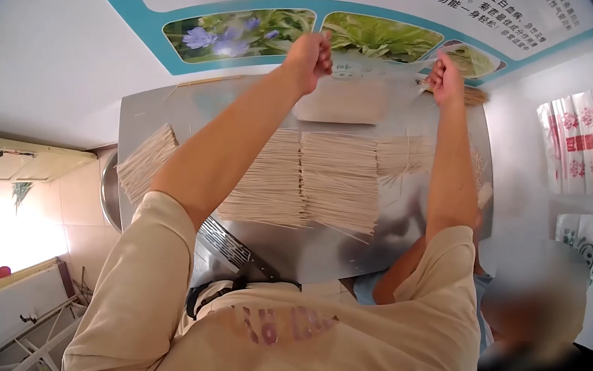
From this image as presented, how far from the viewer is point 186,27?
14.82 inches

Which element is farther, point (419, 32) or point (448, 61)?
point (419, 32)

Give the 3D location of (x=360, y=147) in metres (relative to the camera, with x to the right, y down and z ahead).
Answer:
(0.207, -0.124, 0.730)

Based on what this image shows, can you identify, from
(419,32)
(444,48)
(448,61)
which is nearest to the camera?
(448,61)

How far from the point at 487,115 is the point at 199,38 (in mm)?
1210

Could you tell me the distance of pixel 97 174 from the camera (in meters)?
1.21

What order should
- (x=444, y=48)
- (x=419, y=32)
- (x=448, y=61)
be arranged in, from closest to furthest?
(x=448, y=61), (x=419, y=32), (x=444, y=48)

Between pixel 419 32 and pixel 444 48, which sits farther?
pixel 444 48

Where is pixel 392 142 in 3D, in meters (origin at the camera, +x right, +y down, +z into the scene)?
(0.332, -0.146, 0.748)

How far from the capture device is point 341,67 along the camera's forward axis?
1.782 ft

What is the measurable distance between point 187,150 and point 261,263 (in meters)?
0.54

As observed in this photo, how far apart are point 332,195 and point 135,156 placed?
2.164ft

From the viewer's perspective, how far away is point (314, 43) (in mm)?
311

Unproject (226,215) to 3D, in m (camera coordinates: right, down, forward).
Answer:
(-0.214, 0.092, 0.687)

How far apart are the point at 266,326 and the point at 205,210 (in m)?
0.19

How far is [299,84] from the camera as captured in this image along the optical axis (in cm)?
31.3

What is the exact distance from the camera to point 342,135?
742 mm

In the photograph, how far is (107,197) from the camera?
114.9cm

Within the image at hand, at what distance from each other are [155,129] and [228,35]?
1.389 feet

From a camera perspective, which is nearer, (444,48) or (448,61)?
(448,61)

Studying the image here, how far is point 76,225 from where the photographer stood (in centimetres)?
81.0

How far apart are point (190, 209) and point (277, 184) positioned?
17.82 inches

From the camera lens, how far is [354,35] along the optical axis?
19.00 inches
